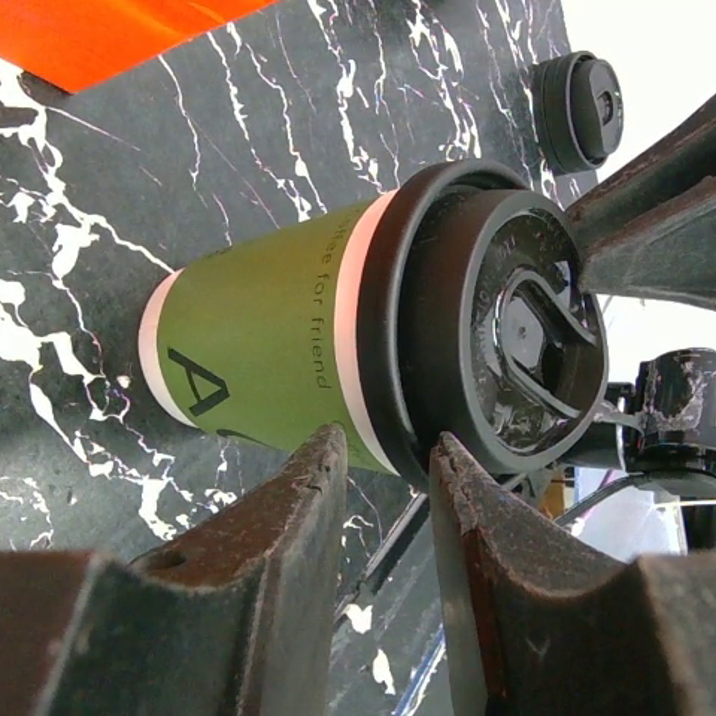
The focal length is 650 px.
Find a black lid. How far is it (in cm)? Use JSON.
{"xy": [501, 334], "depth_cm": 15.4}
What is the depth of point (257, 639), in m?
0.060
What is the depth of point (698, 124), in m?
0.170
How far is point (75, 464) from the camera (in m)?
0.195
